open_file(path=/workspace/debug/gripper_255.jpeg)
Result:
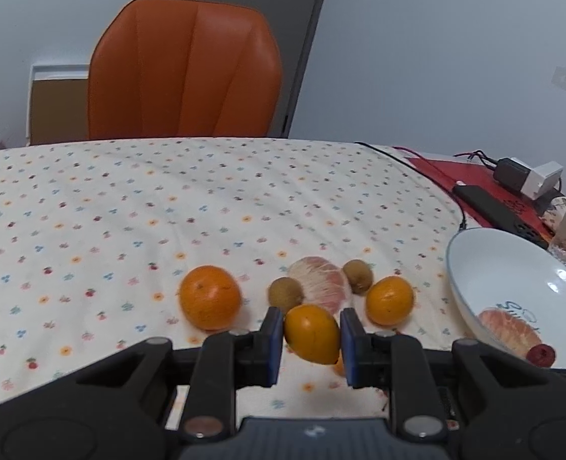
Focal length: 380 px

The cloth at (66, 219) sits 30.4 centimetres from the camera.
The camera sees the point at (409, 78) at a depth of 119.9 centimetres.
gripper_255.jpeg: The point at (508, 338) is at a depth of 26.0 centimetres.
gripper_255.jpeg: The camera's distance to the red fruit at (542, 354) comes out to 23.0 centimetres.
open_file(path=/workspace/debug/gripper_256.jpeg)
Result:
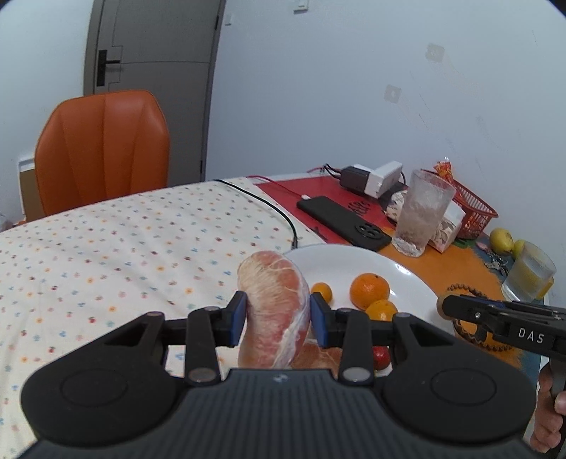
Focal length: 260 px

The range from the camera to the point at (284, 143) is 115.3 centimetres.
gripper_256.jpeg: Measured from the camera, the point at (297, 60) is 94.7 centimetres away.
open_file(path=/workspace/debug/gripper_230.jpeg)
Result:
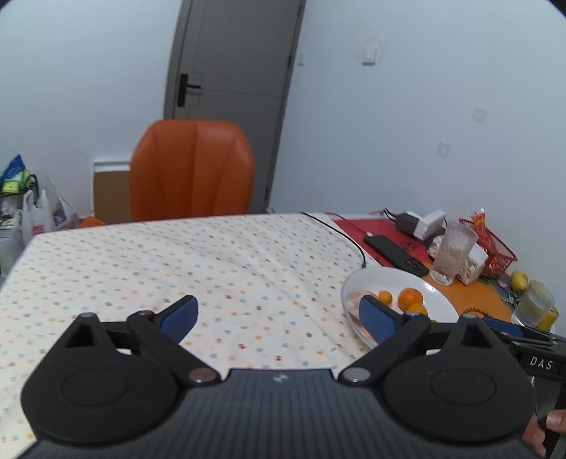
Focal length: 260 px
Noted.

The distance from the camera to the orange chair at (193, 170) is 97.5 centimetres.
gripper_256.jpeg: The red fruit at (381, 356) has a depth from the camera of 19.5 centimetres.
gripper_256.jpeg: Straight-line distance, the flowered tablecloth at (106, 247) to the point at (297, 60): 105.6 centimetres.
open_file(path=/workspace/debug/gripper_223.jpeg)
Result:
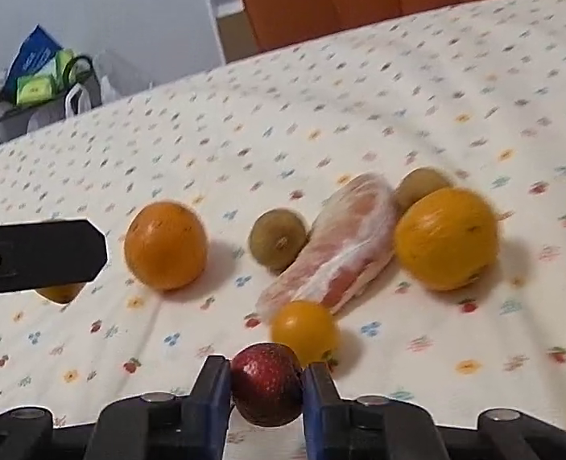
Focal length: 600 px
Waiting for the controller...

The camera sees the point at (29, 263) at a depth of 12.9 centimetres.
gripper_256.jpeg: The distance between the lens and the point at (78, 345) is 17.3 centimetres.
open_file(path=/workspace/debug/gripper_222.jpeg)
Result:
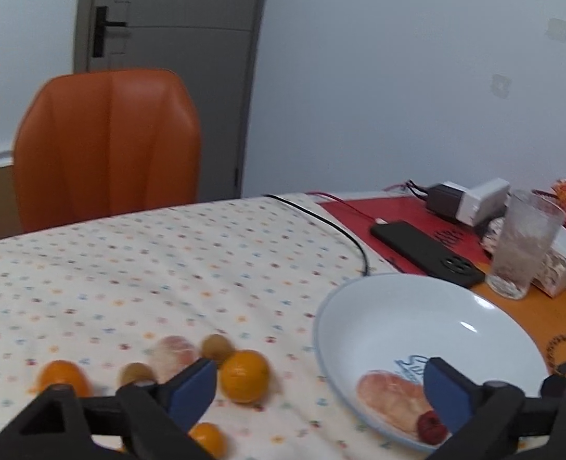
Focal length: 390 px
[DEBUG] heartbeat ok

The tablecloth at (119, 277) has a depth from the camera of 37.5 centimetres.
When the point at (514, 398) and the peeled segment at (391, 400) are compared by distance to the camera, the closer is the point at (514, 398).
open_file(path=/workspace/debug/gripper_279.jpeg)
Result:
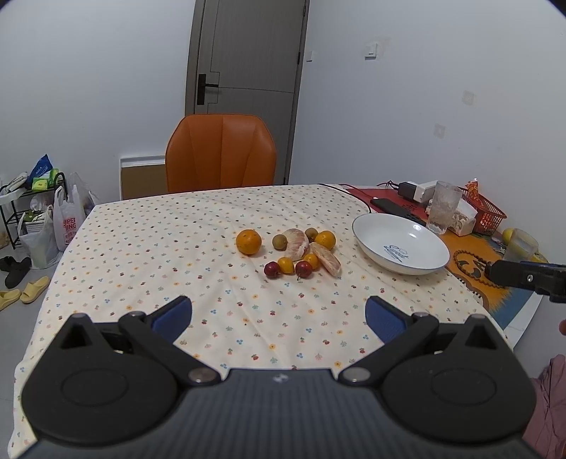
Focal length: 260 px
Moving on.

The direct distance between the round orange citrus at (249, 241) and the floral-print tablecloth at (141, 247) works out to 19.6 centimetres.
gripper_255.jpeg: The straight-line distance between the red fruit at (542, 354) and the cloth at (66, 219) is 42.2 centimetres.
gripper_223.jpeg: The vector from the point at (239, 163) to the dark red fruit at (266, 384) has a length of 25.5 centimetres.
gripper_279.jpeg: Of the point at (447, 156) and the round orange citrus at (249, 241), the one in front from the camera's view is the round orange citrus at (249, 241).
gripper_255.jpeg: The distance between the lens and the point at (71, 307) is 23.1 centimetres.
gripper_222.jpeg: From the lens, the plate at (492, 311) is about 33.3 centimetres away.
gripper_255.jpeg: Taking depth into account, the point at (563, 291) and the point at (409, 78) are 107.0 centimetres apart.
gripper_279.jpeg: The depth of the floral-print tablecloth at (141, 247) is 42.3 centimetres.
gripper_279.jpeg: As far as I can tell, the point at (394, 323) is 10.4 centimetres from the camera.
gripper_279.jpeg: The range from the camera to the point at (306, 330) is 31.2 centimetres.
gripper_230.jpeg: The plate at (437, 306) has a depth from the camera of 37.6 centimetres.
